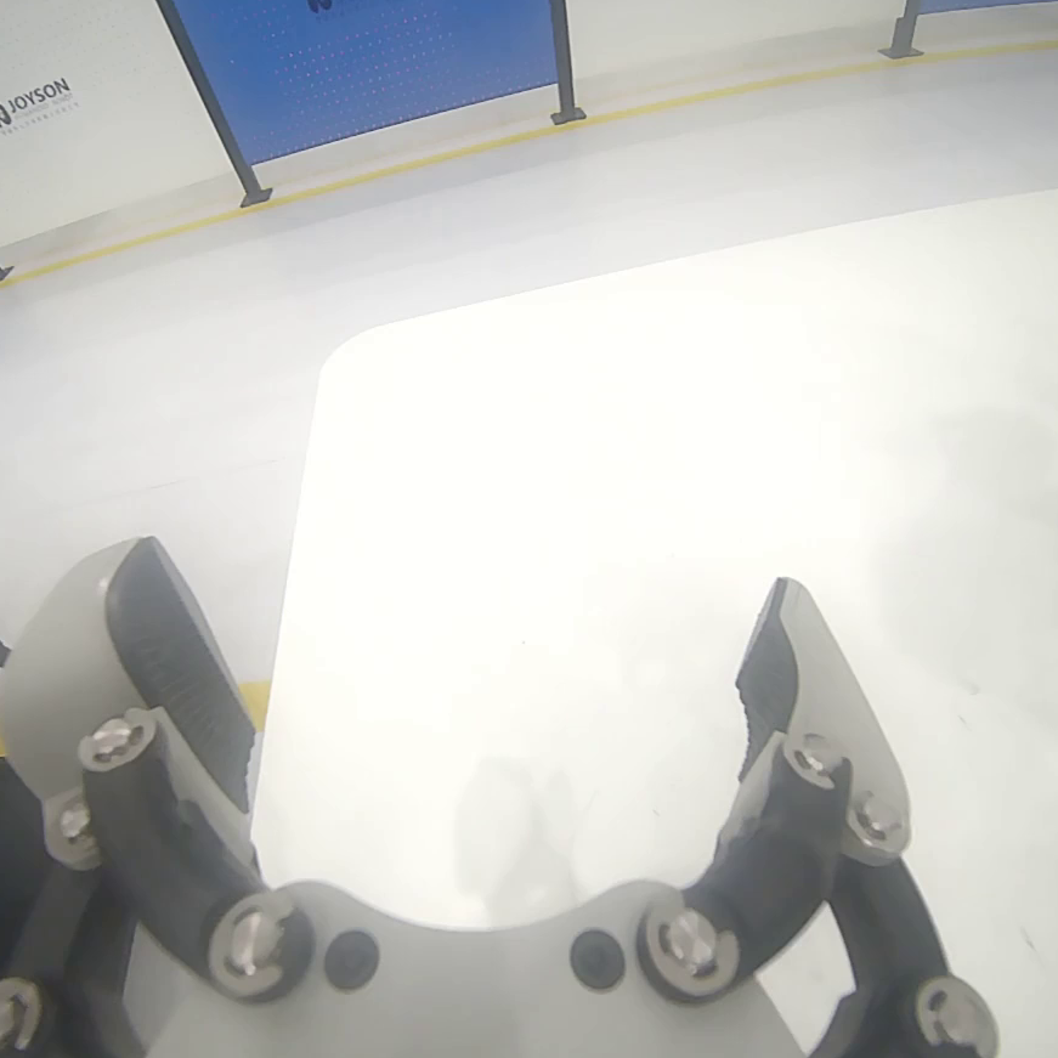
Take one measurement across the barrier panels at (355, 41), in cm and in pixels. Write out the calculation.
Real size ≈ 146.7 cm
Opposite edges: (187, 41), (553, 41)
Apparent size = 553 - 187 = 366 px
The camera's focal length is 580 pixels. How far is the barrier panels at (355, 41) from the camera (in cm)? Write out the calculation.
Depth = focal length * real size / apparent size = 580 * 146.7 / 366 = 232.5 cm
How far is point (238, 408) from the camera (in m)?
1.69
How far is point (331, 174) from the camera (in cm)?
262.2
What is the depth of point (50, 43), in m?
2.10
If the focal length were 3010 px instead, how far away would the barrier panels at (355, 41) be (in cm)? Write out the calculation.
Depth = focal length * real size / apparent size = 3010 * 146.7 / 366 = 1206.5 cm
